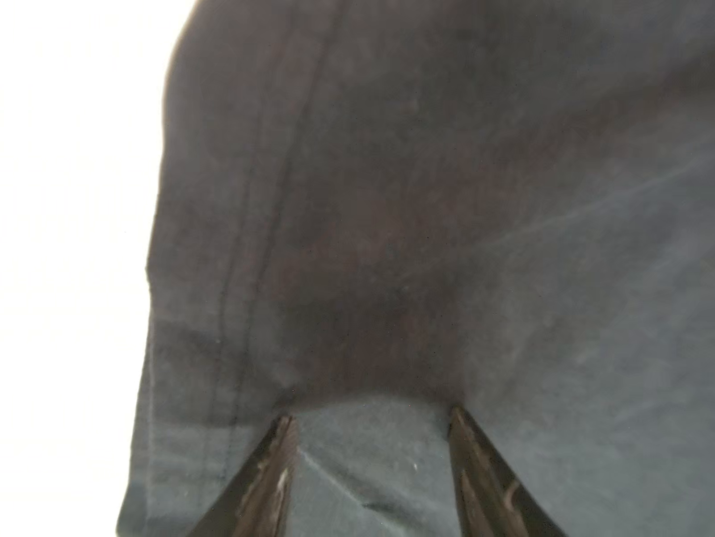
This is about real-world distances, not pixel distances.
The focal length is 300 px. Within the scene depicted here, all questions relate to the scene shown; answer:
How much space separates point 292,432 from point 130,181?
7.4cm

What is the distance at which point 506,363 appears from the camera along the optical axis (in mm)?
89

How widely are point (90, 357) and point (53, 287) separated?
2.1 cm

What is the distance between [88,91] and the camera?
73mm

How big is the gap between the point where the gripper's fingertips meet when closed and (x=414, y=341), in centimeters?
3.2

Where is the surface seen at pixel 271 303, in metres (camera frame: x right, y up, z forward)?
(-0.024, -0.009, 0.087)

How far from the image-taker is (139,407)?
0.101 m

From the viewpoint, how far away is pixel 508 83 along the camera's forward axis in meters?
0.066

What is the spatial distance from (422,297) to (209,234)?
0.191ft

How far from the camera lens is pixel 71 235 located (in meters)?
0.085

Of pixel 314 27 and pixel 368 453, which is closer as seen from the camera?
pixel 314 27

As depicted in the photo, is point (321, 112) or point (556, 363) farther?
point (556, 363)

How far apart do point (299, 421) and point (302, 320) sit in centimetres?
3.3

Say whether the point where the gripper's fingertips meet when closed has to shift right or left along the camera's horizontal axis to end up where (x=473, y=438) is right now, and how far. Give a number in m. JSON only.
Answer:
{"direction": "right", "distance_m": 0.026}

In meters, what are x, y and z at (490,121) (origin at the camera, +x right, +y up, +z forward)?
(0.032, 0.033, 0.069)

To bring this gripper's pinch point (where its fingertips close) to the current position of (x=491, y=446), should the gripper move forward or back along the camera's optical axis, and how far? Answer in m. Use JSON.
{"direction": "back", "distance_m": 0.018}

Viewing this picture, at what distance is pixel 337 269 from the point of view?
83mm

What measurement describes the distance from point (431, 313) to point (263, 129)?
0.201ft

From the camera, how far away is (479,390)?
0.303 ft

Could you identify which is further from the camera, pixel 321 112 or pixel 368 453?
pixel 368 453

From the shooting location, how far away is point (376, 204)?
0.076 m

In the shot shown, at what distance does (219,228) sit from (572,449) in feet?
0.413

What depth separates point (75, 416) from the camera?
0.103 m

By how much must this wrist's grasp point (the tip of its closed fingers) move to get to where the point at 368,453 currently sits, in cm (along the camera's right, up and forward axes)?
(-0.1, -0.9, 0.5)

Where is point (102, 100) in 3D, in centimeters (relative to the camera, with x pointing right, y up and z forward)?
(-6.0, 3.7, 7.4)
